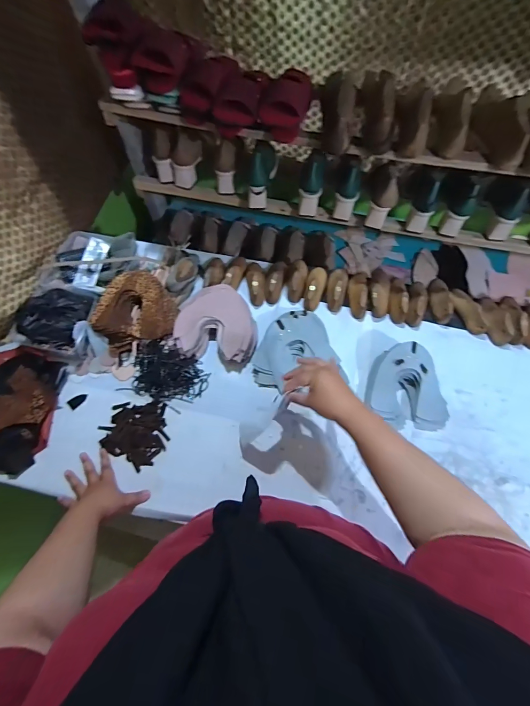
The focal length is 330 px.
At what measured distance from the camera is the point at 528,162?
2.180 ft

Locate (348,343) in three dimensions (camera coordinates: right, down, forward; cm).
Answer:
(20.9, -2.5, 84.0)

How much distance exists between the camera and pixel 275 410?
75.5cm

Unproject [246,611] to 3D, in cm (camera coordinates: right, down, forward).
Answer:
(-1.3, 18.4, 23.8)

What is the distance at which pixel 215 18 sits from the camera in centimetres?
86.6

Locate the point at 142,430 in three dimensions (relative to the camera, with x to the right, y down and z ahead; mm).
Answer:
(-262, 165, 713)

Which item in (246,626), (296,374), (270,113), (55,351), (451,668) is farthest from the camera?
(55,351)

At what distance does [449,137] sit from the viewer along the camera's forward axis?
2.252 feet

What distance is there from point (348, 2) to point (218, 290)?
74.7 cm

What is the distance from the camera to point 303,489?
682mm

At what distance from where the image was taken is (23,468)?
27.28 inches

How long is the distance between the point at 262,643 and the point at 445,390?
73.5 cm

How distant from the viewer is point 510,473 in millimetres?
698

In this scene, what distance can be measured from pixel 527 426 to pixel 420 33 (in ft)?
3.163

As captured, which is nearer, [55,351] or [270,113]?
[270,113]

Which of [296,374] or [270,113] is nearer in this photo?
[296,374]

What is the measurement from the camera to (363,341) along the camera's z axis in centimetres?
84.3

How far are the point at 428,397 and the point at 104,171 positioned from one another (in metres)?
1.212

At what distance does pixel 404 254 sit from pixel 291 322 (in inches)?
23.66

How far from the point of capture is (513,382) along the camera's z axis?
0.807 meters

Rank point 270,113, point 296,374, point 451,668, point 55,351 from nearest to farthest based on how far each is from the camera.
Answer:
point 451,668, point 296,374, point 270,113, point 55,351

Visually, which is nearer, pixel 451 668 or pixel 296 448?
pixel 451 668

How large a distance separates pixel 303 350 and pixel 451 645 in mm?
637
